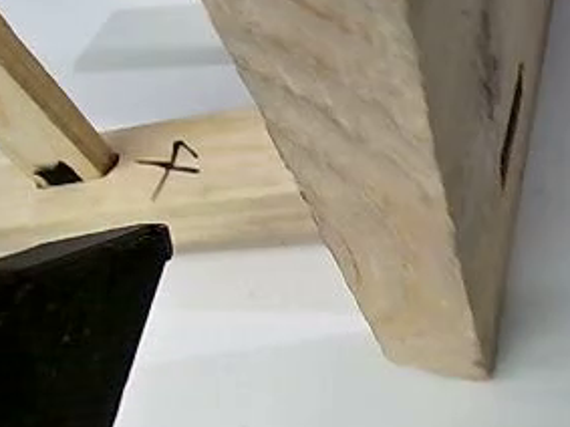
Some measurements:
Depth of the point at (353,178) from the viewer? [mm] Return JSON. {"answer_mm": 103}
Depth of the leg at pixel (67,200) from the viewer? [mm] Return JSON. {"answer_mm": 219}
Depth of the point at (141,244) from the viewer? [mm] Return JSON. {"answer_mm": 101}
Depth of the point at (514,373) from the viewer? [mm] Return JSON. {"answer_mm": 138}
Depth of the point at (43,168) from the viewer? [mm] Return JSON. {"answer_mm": 222}
